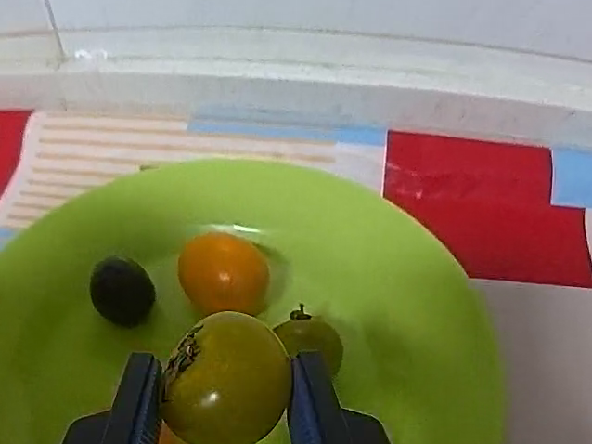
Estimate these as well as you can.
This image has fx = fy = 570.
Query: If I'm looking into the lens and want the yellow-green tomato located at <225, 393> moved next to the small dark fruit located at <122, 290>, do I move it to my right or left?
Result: right
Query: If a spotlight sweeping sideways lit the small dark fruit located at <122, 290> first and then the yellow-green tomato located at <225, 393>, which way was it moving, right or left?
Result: right
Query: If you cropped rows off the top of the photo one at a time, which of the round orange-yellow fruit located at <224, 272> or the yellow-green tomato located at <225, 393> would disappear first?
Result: the round orange-yellow fruit
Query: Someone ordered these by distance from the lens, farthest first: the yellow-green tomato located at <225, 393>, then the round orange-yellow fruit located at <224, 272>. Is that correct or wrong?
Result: wrong
